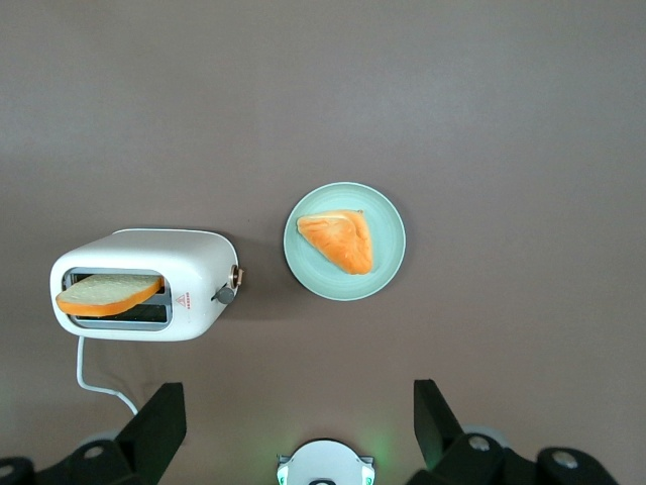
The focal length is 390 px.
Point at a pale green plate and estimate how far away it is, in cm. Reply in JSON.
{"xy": [344, 288], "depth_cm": 66.3}
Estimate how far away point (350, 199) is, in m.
0.640
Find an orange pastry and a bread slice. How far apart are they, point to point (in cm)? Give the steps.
Orange pastry: pixel (342, 240), depth ≈ 61.4 cm
Bread slice: pixel (106, 292), depth ≈ 48.7 cm
Gap across the image ≈ 31.0 cm
Depth gap = 61.4 − 48.7 = 12.7 cm
Distance = √(gap across the image² + depth gap²) = √(31.0² + 12.7²) = 33.5 cm
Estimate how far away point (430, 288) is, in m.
0.675
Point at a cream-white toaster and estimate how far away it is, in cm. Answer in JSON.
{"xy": [192, 258], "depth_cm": 53.0}
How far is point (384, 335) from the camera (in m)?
0.697
